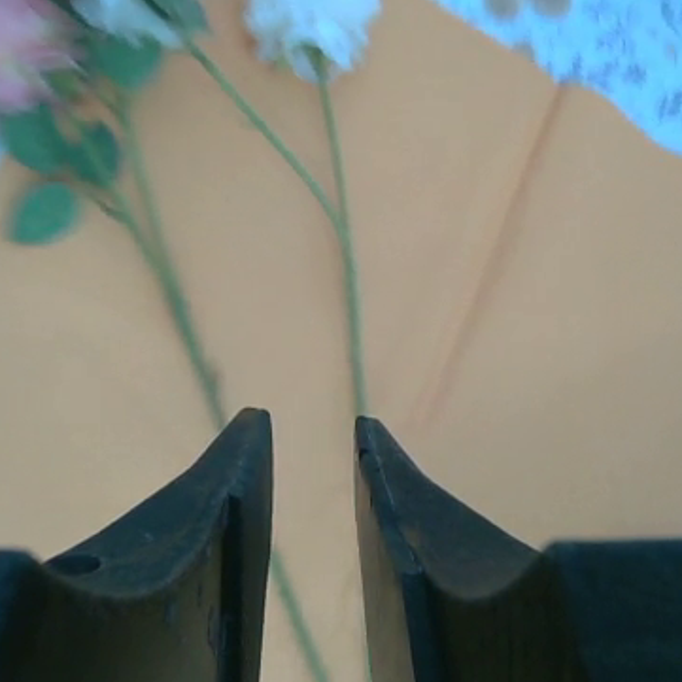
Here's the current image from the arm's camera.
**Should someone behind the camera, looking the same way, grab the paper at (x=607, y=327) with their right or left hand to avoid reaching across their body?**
right

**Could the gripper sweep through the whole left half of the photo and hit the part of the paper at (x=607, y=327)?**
no

